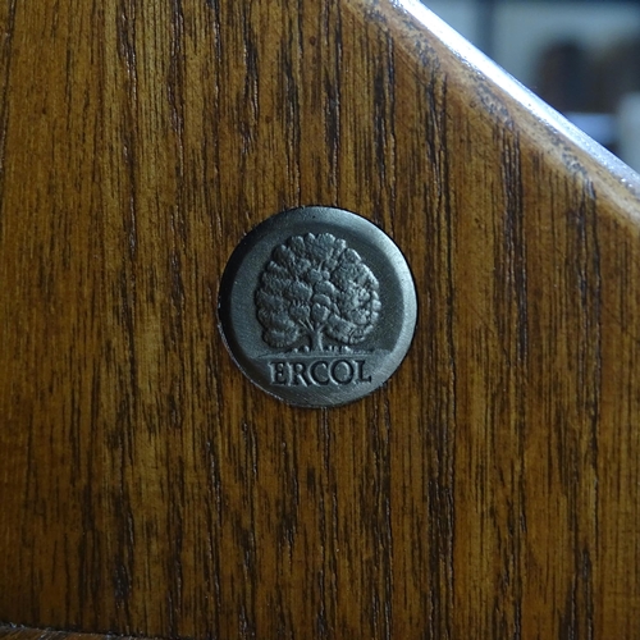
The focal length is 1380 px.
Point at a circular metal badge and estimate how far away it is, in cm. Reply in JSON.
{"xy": [318, 306], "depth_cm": 13.1}
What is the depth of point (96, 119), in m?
0.13
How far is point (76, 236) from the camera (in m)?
0.14
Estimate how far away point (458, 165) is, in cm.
12.9
